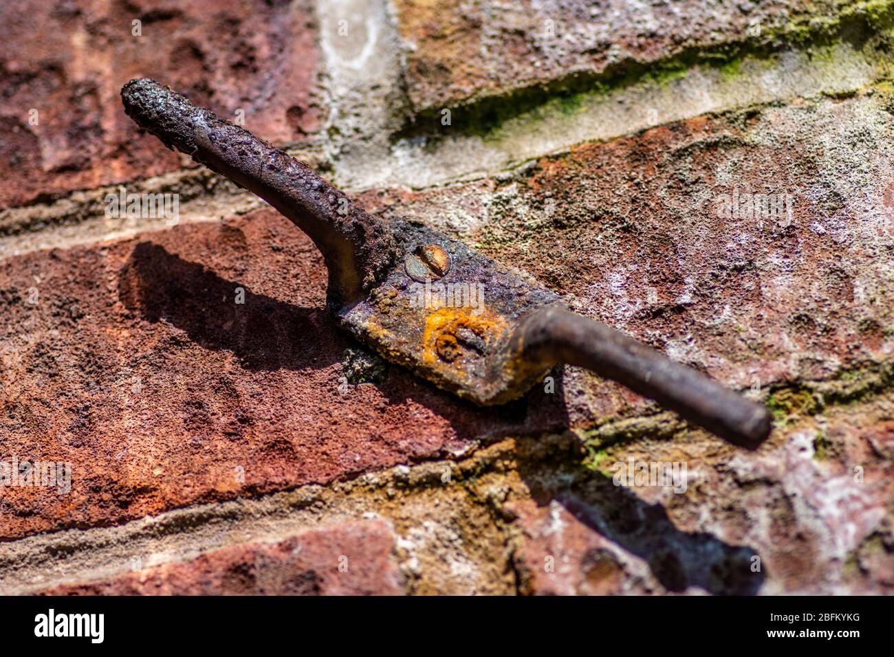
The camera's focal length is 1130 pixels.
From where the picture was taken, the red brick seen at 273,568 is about 27.4cm away.
